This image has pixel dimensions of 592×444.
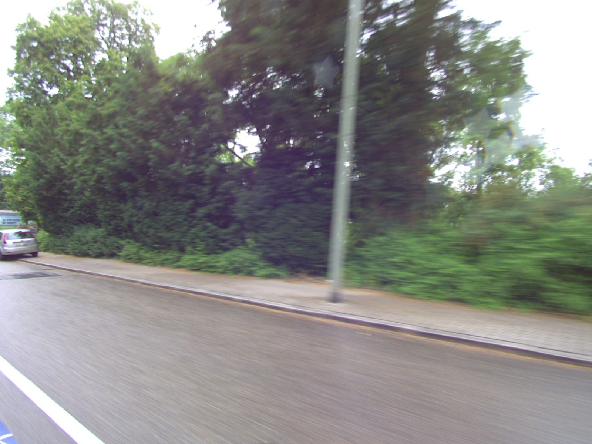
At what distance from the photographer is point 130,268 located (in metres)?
13.2

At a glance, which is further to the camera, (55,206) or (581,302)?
(55,206)

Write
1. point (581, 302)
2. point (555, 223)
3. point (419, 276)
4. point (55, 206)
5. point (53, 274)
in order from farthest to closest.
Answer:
point (55, 206) → point (53, 274) → point (419, 276) → point (555, 223) → point (581, 302)

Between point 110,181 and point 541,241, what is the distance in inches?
531

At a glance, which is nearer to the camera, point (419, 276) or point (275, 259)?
point (419, 276)

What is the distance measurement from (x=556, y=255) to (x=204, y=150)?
939 cm

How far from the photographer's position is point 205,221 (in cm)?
1275

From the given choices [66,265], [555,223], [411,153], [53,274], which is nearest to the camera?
[555,223]

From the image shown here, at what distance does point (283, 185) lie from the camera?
9706 millimetres

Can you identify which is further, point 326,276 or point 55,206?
point 55,206

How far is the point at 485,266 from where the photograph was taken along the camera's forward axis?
289 inches

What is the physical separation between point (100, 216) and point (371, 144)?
42.2ft

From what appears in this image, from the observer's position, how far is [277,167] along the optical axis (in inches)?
392

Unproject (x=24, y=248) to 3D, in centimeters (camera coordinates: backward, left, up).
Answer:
(-1730, 1345, -126)

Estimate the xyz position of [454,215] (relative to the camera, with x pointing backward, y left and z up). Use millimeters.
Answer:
(-9488, -3896, 167)

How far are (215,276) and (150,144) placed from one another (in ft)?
15.2

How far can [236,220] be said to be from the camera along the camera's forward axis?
1108 cm

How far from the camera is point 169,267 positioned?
1297 centimetres

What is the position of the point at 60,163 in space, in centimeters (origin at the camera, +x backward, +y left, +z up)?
(-1725, 1153, 278)

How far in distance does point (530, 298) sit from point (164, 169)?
10.7 metres

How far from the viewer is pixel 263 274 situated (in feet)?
32.9

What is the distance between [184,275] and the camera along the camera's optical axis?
11.3 metres

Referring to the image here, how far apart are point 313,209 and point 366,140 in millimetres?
2055
